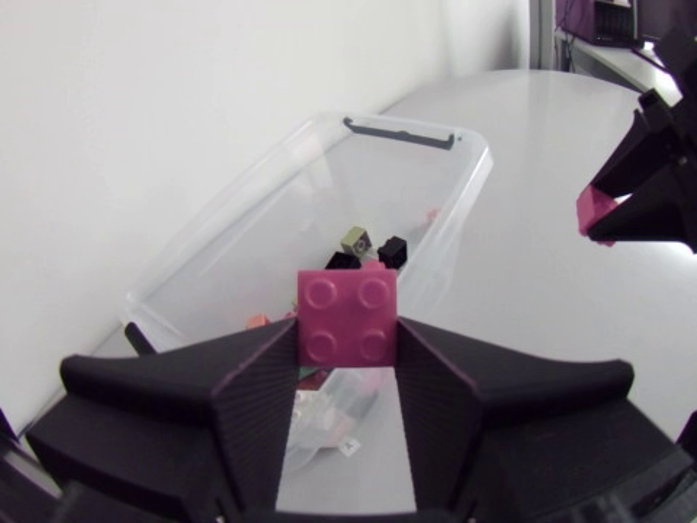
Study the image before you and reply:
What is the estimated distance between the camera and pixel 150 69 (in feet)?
1.047

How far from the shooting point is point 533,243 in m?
0.371

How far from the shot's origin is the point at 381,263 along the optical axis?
36.7 cm

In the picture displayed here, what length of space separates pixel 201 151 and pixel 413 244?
1.099ft

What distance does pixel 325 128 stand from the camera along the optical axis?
12.81 inches

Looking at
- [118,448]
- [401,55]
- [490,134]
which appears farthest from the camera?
[401,55]

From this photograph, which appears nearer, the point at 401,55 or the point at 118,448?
the point at 118,448

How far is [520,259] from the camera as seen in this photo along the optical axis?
36.3 centimetres

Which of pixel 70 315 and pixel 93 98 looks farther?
pixel 70 315

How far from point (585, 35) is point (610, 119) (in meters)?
0.703

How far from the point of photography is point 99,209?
0.357m

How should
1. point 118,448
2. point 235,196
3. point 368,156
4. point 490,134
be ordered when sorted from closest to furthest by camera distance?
point 118,448 < point 235,196 < point 368,156 < point 490,134

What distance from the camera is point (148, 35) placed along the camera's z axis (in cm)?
29.1

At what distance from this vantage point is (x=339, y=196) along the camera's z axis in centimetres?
38.4

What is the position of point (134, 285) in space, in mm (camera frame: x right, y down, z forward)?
(-166, 22, 217)

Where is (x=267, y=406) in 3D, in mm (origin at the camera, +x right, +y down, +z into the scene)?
(-19, 34, 71)

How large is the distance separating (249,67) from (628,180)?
0.497 m

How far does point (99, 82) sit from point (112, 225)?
0.203 m

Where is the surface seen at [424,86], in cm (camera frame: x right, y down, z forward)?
(18.9, -42.6, 71.1)

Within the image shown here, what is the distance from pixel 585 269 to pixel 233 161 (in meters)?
0.530

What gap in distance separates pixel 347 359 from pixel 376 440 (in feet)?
0.751

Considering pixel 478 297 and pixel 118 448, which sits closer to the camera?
pixel 118 448

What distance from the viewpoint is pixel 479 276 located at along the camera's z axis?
1.192ft
